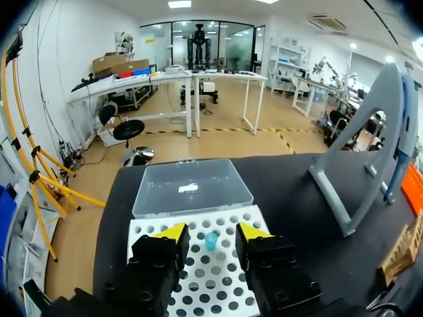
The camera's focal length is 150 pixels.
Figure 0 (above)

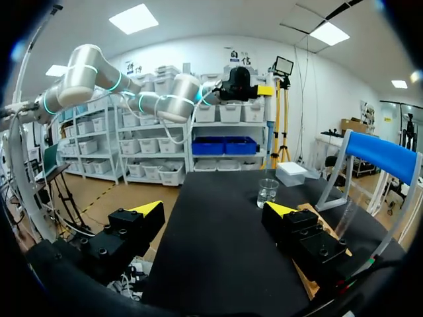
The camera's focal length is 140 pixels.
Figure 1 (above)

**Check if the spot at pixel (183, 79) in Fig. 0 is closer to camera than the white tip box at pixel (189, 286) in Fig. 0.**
nope

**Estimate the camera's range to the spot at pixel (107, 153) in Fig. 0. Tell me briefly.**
Around 1.55 meters.

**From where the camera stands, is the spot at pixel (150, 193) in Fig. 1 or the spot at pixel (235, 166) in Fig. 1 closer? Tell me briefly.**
Pretty sure it's the spot at pixel (150, 193) in Fig. 1.

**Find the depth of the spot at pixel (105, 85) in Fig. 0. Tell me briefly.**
Estimated at 1.22 meters.

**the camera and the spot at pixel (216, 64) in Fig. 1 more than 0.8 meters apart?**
yep

